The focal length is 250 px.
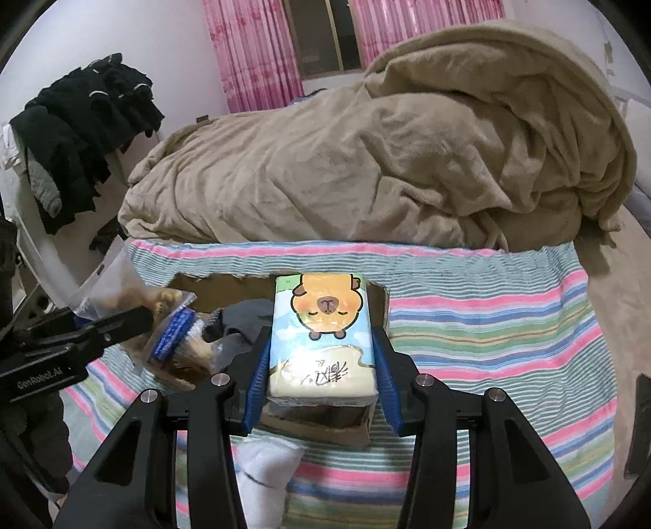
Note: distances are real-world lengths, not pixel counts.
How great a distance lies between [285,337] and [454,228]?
0.979ft

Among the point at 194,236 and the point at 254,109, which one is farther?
the point at 254,109

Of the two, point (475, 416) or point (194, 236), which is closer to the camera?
point (475, 416)

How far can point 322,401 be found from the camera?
93 millimetres

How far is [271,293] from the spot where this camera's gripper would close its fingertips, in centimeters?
12.6

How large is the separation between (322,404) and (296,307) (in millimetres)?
46

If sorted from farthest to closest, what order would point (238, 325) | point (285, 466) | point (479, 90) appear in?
1. point (479, 90)
2. point (238, 325)
3. point (285, 466)

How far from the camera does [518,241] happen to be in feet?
0.951

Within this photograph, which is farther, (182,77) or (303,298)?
(182,77)

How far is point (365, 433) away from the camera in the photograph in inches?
4.89

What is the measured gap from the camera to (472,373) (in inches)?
7.52

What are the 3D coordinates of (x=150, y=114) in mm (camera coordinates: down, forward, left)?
(-1031, 1156, 1156)

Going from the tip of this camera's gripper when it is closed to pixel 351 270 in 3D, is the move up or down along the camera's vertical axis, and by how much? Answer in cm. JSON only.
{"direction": "up", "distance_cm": 3.2}

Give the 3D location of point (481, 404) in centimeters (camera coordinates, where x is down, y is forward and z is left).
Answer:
(4.7, 6.4, -5.5)

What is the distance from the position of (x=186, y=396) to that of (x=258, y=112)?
2.714ft

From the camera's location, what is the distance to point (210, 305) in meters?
0.289

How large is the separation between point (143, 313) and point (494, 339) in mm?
315

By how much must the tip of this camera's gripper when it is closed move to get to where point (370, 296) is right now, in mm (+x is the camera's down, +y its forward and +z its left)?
(-12, 82, -41)

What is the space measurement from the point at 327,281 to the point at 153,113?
1.883 meters

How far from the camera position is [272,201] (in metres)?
0.374

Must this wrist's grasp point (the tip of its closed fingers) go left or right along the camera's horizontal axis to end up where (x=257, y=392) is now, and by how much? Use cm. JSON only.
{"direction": "left", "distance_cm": 2.4}

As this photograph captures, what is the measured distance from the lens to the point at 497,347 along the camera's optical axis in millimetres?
206

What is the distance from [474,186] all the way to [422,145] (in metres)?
0.085

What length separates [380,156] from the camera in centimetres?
29.9

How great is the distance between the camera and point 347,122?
31.5 centimetres

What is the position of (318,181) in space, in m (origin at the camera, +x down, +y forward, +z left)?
(-0.117, 0.327, 0.005)

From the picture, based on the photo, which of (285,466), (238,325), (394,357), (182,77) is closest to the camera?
(394,357)
